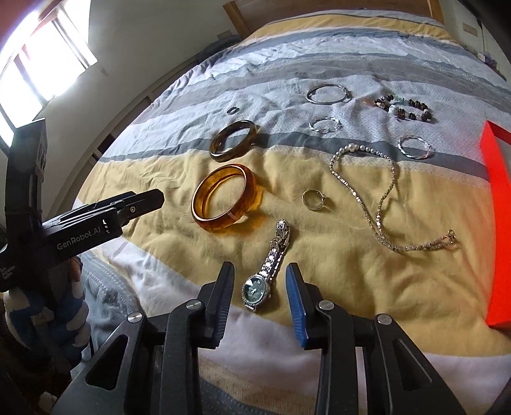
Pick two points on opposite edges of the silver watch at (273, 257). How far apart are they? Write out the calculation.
Real span ≈ 6.9 cm
Endpoints: (247, 307), (289, 229)
Span in the image = √((289 - 247)² + (307 - 229)²) = 89 px
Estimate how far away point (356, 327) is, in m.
0.066
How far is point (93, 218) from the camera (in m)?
0.090
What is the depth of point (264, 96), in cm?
30.7
